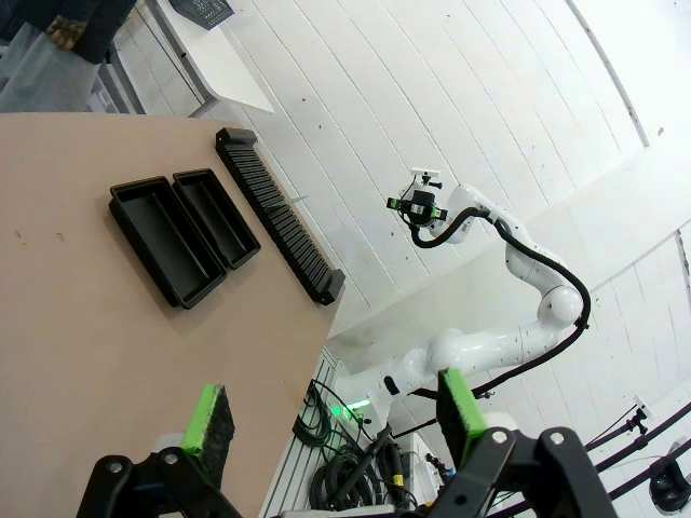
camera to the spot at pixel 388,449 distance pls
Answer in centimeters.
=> 110
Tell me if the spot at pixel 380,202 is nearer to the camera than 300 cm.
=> Yep.
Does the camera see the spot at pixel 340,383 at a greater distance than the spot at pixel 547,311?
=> Yep.
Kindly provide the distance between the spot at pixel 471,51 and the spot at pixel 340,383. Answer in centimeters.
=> 170
